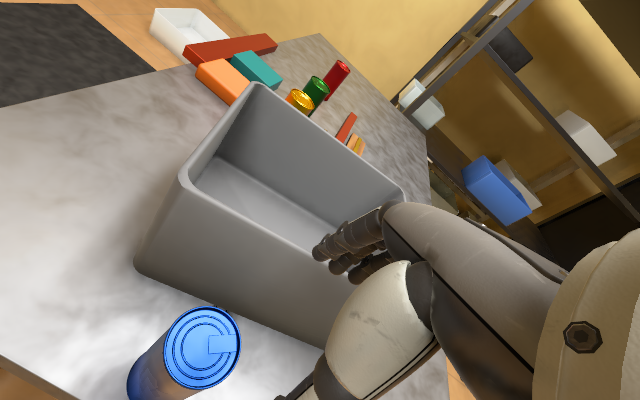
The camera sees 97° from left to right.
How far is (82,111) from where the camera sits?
0.423 meters

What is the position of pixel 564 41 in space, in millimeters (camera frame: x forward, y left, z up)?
(2334, -2010, 1303)

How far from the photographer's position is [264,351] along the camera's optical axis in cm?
38.6

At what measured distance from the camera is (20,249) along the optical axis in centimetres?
29.2

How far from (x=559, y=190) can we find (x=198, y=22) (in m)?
3.790

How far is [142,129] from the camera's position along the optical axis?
0.471 meters

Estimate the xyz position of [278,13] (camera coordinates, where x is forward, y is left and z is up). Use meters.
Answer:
(2.781, 0.407, 1.827)

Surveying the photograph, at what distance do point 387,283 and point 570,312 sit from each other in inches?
1.53

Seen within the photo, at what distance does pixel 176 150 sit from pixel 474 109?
299.4 centimetres

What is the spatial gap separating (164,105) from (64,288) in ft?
1.179

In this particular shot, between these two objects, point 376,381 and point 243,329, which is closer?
point 376,381

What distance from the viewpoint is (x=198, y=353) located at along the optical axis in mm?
225

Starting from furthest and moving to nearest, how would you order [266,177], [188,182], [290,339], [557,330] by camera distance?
1. [266,177]
2. [290,339]
3. [188,182]
4. [557,330]

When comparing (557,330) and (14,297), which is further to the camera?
(14,297)

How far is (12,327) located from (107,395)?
10.5 centimetres

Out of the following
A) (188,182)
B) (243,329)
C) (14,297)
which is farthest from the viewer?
(243,329)

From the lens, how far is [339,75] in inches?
38.16

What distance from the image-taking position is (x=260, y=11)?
9.233 feet

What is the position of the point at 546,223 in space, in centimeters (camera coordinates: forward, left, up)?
(299.8, -239.2, -24.8)

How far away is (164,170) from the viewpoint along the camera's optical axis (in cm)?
45.2

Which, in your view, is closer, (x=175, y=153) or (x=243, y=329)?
(x=243, y=329)

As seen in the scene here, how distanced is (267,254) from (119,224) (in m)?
0.218

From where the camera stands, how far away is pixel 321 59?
1.306 metres
